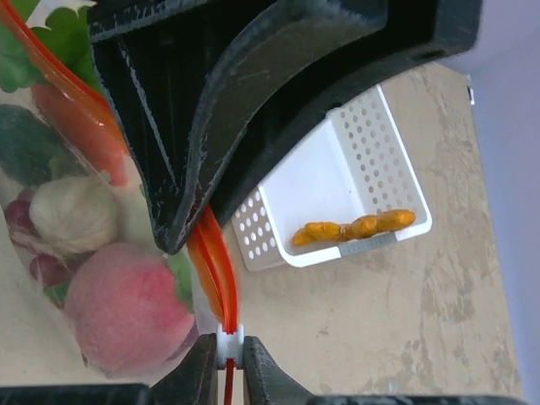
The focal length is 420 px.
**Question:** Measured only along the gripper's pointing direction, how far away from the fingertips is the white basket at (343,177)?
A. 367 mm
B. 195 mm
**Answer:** A

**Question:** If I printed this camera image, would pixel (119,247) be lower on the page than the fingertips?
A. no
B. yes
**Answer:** A

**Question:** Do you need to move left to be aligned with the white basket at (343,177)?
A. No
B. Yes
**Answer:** A

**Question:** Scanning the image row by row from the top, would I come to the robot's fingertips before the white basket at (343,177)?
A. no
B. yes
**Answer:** A

